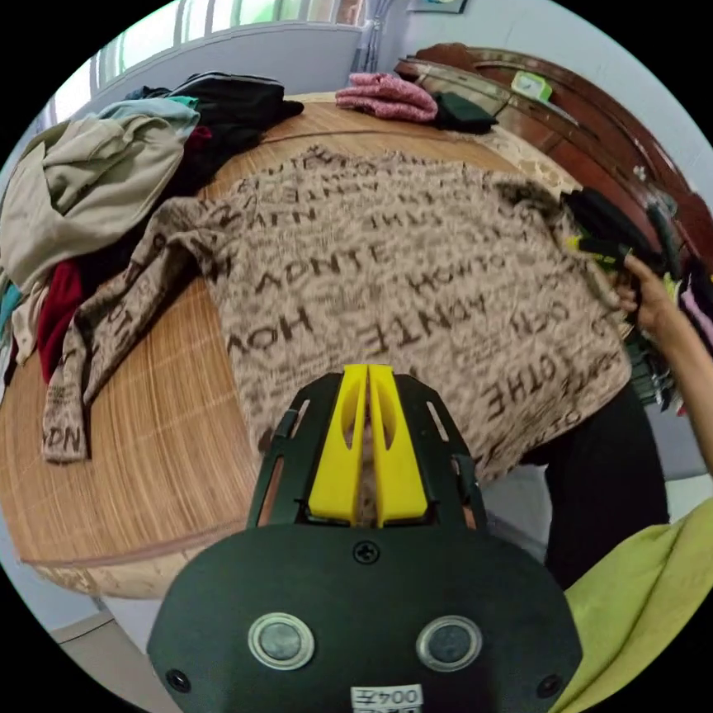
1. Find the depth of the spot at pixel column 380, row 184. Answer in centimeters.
42 cm
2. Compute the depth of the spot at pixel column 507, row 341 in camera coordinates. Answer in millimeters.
287 mm
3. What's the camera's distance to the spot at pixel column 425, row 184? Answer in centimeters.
44 cm
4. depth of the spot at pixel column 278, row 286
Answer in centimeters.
30 cm
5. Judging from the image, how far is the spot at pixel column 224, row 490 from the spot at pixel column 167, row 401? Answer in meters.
0.13 m
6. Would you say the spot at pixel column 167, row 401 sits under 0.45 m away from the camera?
yes
